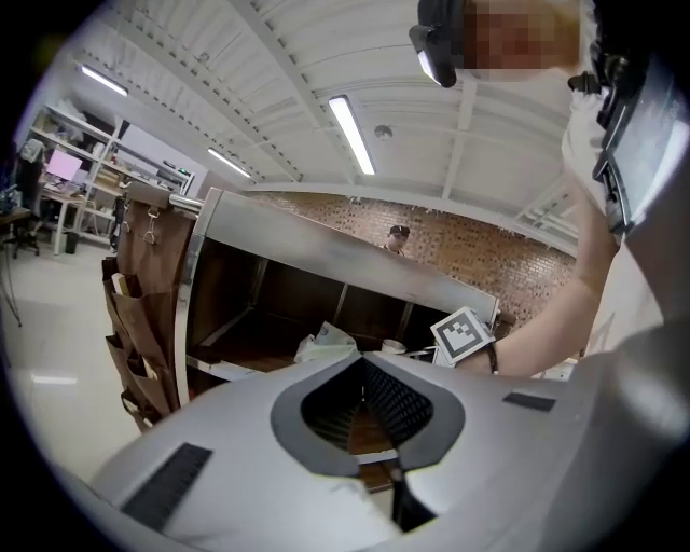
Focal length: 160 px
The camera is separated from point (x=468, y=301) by 0.41 meters.
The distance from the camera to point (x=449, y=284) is 0.37 meters.
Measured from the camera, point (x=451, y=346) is 0.20 meters away.
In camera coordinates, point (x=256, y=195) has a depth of 2.73 meters.
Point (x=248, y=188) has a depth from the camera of 2.79 meters.
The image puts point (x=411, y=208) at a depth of 2.21 meters.
